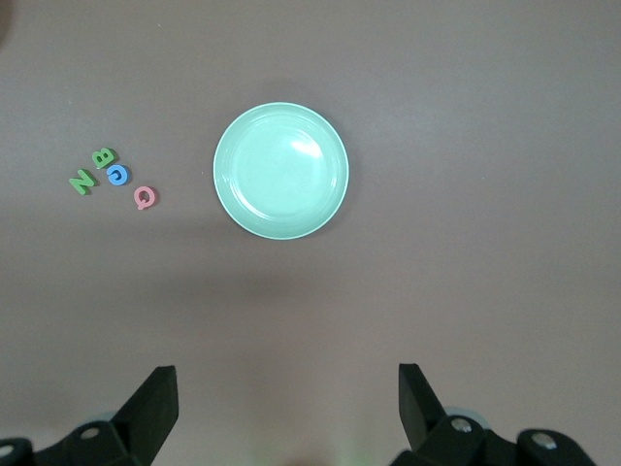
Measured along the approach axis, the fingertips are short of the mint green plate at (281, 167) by 422 millimeters.
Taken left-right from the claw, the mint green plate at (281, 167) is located 32 millimeters left.
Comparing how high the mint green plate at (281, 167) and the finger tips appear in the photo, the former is higher.
